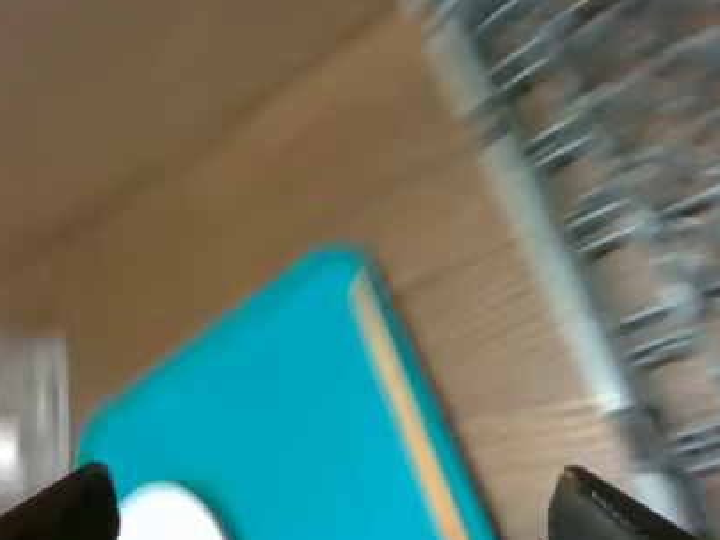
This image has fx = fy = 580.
depth excess of pixel 328,222 over pixel 703,167 = 16.1 centimetres
d(pixel 361,345, pixel 608,285) = 19.2 centimetres
lens-to-pixel 361,345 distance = 47.4 centimetres
distance from camera to pixel 404,102 = 51.3 centimetres
